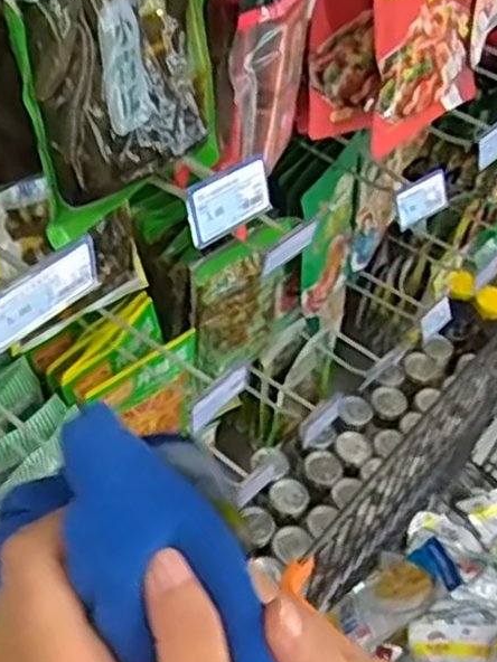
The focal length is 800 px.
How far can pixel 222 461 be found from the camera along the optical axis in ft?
3.385

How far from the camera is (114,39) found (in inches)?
19.45

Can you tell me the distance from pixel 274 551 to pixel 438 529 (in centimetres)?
28.3

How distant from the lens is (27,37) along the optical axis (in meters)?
0.459

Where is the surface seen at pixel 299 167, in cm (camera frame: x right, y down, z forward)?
(6.0, -19.2, 93.2)

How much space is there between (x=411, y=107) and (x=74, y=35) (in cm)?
35.8

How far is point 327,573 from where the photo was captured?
126.5 cm

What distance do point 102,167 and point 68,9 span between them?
11.3 cm

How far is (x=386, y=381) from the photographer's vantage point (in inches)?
59.49

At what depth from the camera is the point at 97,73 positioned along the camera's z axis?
50.0cm

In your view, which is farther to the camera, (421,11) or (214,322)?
(214,322)

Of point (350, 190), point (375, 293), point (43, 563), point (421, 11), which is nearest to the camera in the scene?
point (43, 563)

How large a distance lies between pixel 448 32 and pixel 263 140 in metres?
0.218

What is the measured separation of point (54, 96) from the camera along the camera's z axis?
0.491m

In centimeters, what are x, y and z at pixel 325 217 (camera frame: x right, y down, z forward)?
(9.2, -13.7, 96.2)

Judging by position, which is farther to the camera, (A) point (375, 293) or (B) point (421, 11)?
(A) point (375, 293)

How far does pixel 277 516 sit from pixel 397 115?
76.7 centimetres

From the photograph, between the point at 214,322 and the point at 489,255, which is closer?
the point at 214,322

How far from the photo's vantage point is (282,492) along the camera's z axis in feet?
4.308

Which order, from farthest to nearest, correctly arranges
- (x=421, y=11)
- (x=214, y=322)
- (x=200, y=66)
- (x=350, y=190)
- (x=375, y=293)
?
(x=375, y=293) → (x=350, y=190) → (x=214, y=322) → (x=421, y=11) → (x=200, y=66)

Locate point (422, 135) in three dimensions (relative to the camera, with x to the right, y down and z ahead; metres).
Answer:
(0.274, -0.307, 1.253)

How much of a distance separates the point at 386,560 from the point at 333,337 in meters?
0.404

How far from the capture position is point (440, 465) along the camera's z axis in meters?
1.235
